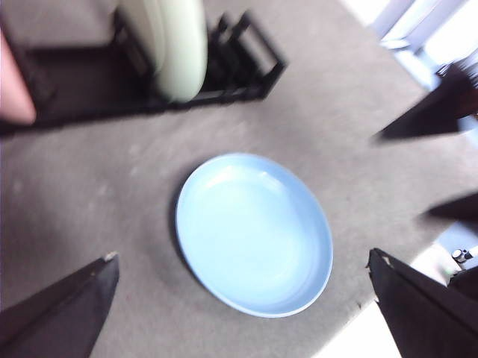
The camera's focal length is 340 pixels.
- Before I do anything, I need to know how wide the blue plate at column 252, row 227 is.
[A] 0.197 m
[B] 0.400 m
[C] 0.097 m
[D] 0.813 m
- [A] 0.197 m
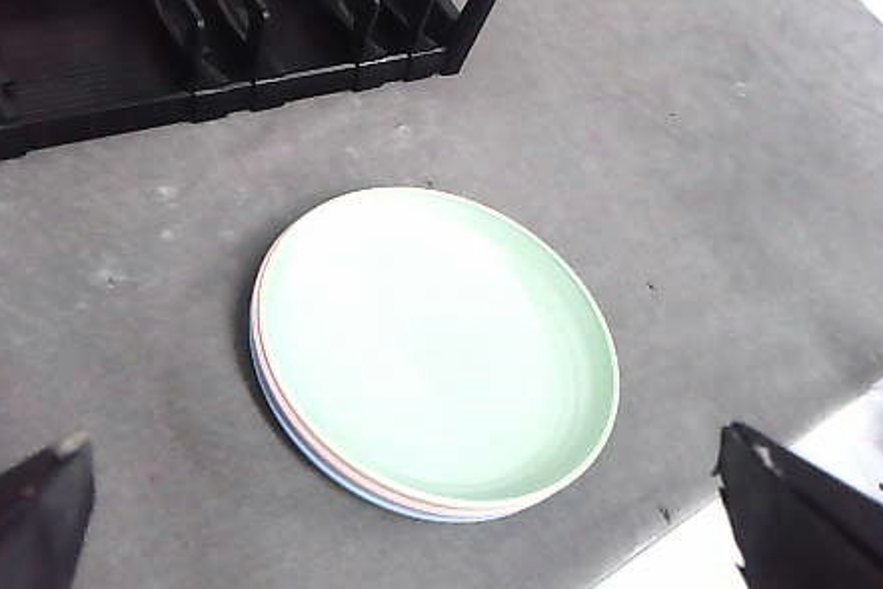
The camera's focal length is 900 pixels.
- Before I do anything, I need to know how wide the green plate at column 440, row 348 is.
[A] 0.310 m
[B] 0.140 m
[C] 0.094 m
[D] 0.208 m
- [D] 0.208 m
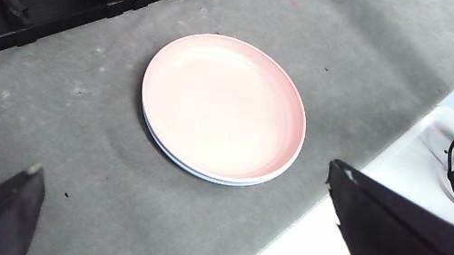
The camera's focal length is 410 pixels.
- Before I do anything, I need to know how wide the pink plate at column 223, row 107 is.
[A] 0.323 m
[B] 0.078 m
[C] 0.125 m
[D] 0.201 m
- [D] 0.201 m
